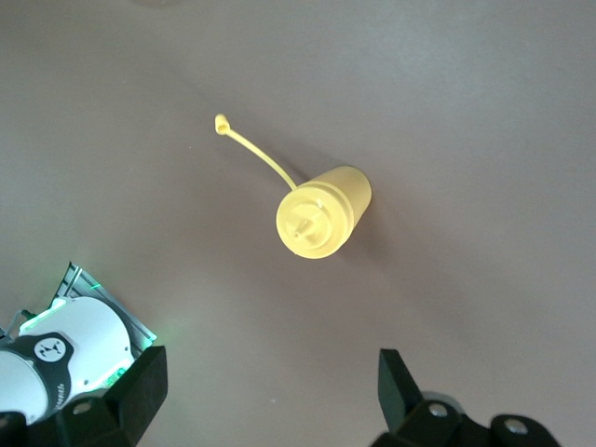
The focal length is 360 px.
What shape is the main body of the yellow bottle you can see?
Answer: Roughly cylindrical
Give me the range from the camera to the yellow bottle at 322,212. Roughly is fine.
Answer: 28cm
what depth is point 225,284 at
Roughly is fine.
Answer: 54cm
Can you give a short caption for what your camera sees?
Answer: Yellow bottle beside robot parts
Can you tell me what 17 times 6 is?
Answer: 102
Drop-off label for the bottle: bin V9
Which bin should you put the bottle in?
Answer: The bottle should go in bin V9.
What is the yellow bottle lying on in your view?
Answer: A plain grey surface
